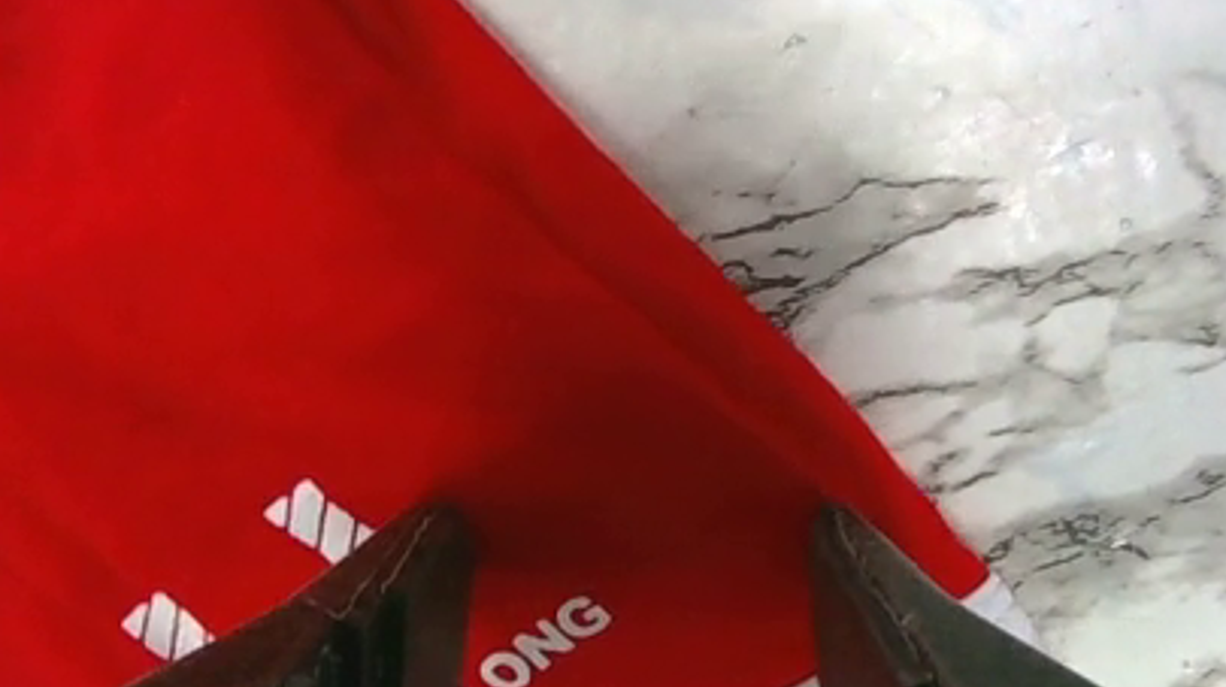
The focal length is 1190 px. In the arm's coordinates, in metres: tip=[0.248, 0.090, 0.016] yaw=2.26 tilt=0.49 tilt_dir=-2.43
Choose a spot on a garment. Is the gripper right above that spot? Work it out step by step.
Garment: at (152, 246)
Spot straight below the gripper: (638, 531)
Gap right in the picture ≈ -0.055 m
Gap up in the picture ≈ 0.039 m
Picture right, in the arm's axes = (cos(yaw), sin(yaw)) = (cos(2.26), sin(2.26)) = (-0.636, 0.772)
Picture up, in the arm's axes = (-sin(yaw), cos(yaw)) = (-0.772, -0.636)
Move = gap right × picture right + gap up × picture up = -0.055 × (-0.636, 0.772) + 0.039 × (-0.772, -0.636) = (0.005, -0.067) m
Goal = tip + move = (0.248, 0.090) + (0.005, -0.067) = (0.253, 0.023) m
Distance to move = √(0.005² + (-0.067)²) = 0.067 m
Lined up (within 0.02 m)? 0.067 ≥ 0.02, so no
